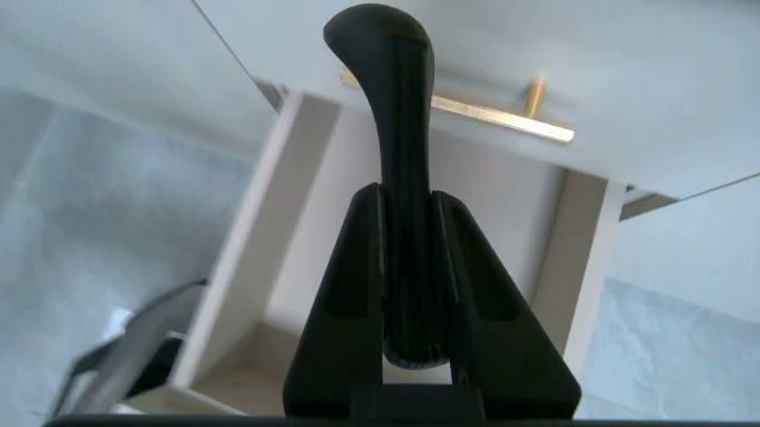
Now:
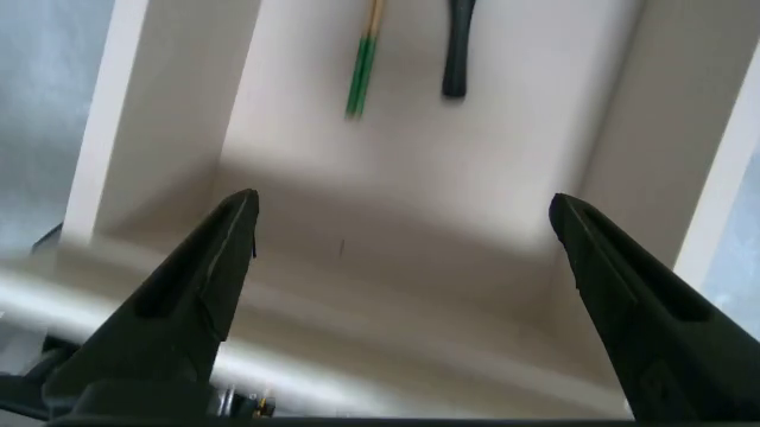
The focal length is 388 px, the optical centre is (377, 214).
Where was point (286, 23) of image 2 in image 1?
[318, 231]
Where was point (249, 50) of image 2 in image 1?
[292, 248]
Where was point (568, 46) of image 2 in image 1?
[512, 253]
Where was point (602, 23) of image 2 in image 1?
[535, 238]
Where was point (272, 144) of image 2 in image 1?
[302, 312]
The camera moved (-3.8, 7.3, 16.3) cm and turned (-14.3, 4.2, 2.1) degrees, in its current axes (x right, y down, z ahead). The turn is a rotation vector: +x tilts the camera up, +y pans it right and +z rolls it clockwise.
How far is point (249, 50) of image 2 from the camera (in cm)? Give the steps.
Same point in image 1: (292, 248)
Lens distortion: small
Without the rotation = (292, 248) rotated by (14.3, -4.2, -2.1) degrees = (260, 154)
Shift in y = 154 - 50 = 104 px
Pixels from centre = 154 - 214 = -60 px
Depth = (focal length * move down - pixels from centre * move ahead) / shift = (388 * 7.3 - (-60) * 16.3) / 104 = (2832.4 - (-978)) / 104 = 3810.4 / 104 = 36.6 cm
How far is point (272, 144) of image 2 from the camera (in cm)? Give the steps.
Same point in image 1: (302, 312)
Lens distortion: small
Without the rotation = (302, 312) rotated by (14.3, -4.2, -2.1) degrees = (277, 217)
Shift in y = 217 - 144 = 73 px
Pixels from centre = 217 - 214 = 3 px
Depth = (focal length * move down - pixels from centre * move ahead) / shift = (388 * 7.3 - 3 * 16.3) / 73 = (2832.4 - 48.9) / 73 = 2783.5 / 73 = 38.1 cm
